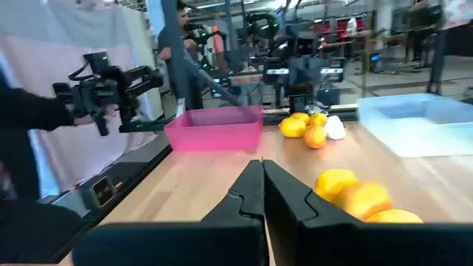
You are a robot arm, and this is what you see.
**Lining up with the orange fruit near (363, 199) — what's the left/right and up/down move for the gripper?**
The move is 14.5 cm to the right and 12.3 cm down.

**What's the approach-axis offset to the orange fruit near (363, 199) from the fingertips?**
14.8 cm forward.

